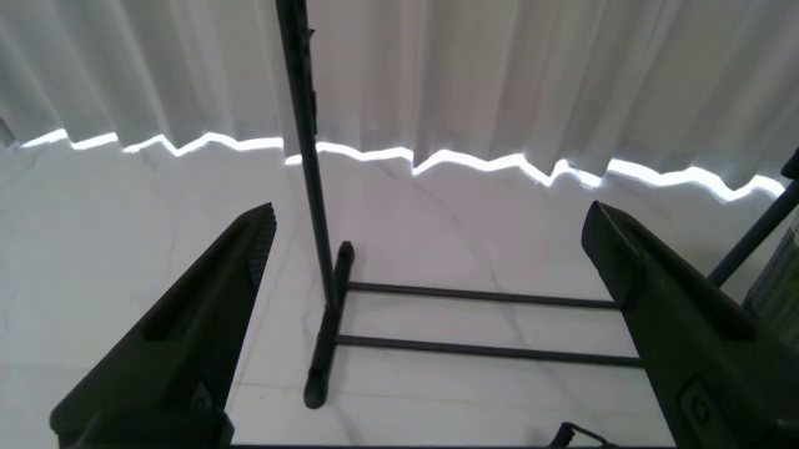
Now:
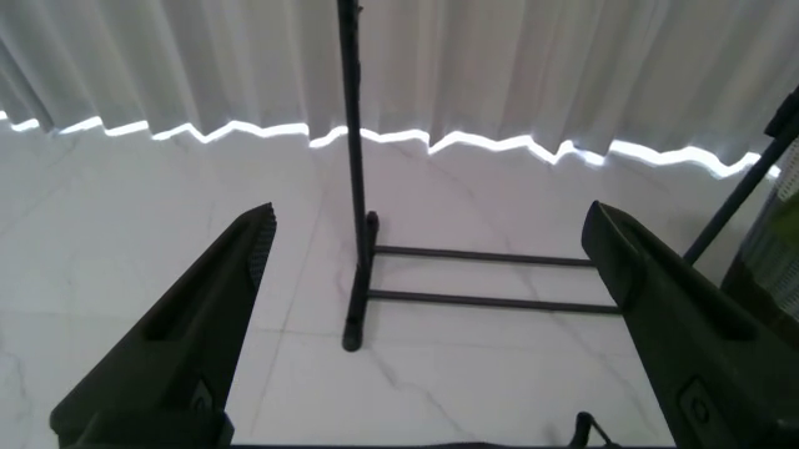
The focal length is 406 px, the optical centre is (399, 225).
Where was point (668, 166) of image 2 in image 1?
[669, 188]
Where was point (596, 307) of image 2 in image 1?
[590, 357]
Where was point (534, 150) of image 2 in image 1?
[527, 170]
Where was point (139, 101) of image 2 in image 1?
[106, 112]
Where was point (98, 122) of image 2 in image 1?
[62, 135]
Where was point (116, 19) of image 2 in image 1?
[75, 27]
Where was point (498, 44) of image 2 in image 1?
[488, 58]
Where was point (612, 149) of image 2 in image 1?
[610, 168]
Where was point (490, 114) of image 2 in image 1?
[480, 131]
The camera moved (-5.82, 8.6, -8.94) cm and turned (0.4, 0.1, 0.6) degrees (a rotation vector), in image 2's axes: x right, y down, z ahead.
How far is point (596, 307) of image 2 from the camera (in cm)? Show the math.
In image 1: (590, 357)
Lens distortion: small
Corrected for the turn = (590, 357) rotated by (-0.4, -0.1, -0.6) degrees = (591, 358)
Disparity in y = 358 - 307 = 51 px
Pixels from centre = 358 - 225 = 133 px
Depth = (focal length * move down - pixels from centre * move ahead) / disparity = (406 * 8.6 - 133 * (-8.94)) / 51 = (3491.6 - (-1189.02)) / 51 = 4680.62 / 51 = 91.8 cm
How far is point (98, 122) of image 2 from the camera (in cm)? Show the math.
In image 1: (62, 135)
Lens distortion: small
Corrected for the turn = (62, 135) rotated by (-0.4, -0.1, -0.6) degrees = (60, 141)
Disparity in x = 60 - 98 = -38 px
Pixels from centre = 60 - 399 = -339 px
Depth = (focal length * move right - pixels from centre * move ahead) / disparity = (406 * (-5.82) - (-339) * (-8.94)) / (-38) = (-2362.92 - 3030.66) / (-38) = -5393.58 / (-38) = 141.9 cm
